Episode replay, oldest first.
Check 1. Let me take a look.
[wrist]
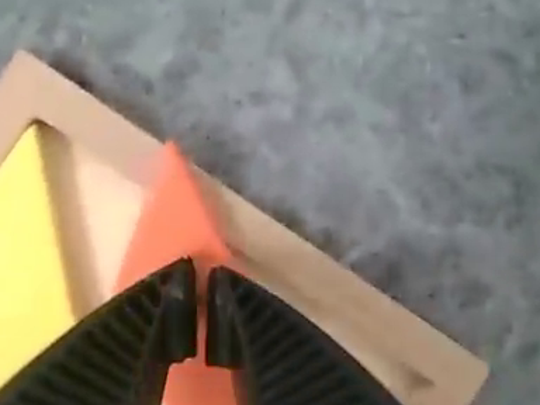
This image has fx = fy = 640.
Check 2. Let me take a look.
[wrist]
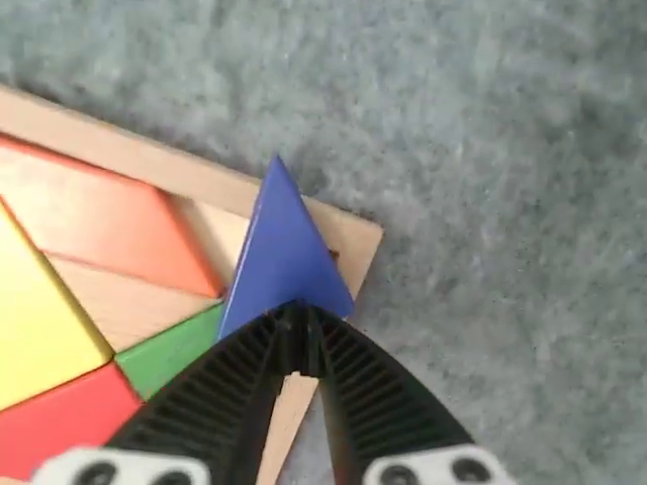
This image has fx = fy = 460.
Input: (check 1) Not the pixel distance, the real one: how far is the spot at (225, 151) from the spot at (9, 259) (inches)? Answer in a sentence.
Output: That's roughly 2.0 in.
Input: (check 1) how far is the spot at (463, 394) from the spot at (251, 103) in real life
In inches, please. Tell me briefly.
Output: About 3.2 in.
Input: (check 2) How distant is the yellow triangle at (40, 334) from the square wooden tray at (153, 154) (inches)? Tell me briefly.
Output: Close to 2.5 in.
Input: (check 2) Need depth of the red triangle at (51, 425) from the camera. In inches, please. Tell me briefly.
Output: Estimated at 5.6 in.
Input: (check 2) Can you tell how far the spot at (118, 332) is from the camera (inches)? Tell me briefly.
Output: 5.6 in or so.
